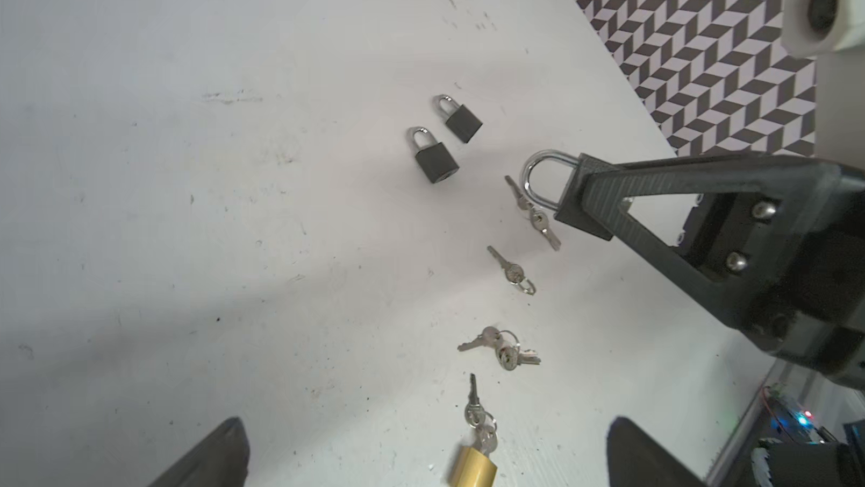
Q1. Which edge of the silver key seen at (514, 271), right or left as the camera sees it, should a person grab to hold it at the end nearest the gripper?
A1. left

Q2. If the wrist camera were remounted upside down, on which side of the gripper would the silver key seen at (514, 271) show up in its photos, left or right?
A2. left

